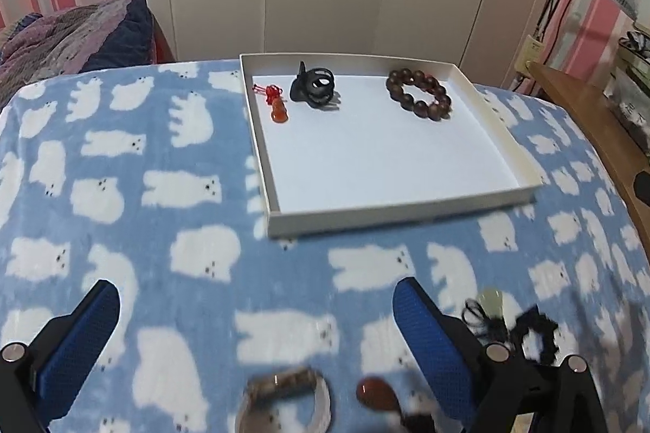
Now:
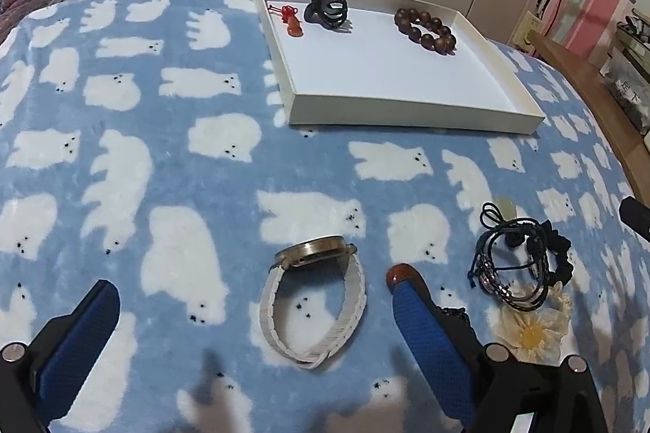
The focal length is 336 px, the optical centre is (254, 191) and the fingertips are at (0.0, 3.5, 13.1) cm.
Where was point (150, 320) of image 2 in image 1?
[142, 428]
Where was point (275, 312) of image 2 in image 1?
[250, 424]
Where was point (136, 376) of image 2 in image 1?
out of view
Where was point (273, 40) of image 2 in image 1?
[254, 135]
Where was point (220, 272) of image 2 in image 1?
[201, 390]
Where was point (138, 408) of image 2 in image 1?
out of view
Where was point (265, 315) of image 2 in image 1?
[237, 432]
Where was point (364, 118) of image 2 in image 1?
[345, 224]
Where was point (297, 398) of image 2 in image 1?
out of view
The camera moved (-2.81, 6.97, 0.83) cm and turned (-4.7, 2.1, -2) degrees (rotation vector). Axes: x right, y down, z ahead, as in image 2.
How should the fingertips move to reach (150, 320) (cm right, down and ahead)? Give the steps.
In image 1: (142, 428)
Lens distortion: too large to triangulate
Depth ≈ 18.2 cm
Right of the camera ≈ -6.2 cm
Down from the camera ≈ 7.6 cm
Offset = (right, down, depth) - fingertips = (-6.2, 7.6, 18.2) - (0.0, 3.5, 13.1) = (-6.2, 4.1, 5.1) cm
Is that point where the fingertips would close? no
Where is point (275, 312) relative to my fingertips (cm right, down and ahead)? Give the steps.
In image 1: (250, 424)
Lens distortion: too large to triangulate
Depth ≈ 19.3 cm
Right of the camera ≈ 1.2 cm
Down from the camera ≈ 7.3 cm
Offset = (right, down, depth) - fingertips = (1.2, 7.3, 19.3) - (0.0, 3.5, 13.1) = (1.2, 3.8, 6.2) cm
Is that point where the fingertips would close? no
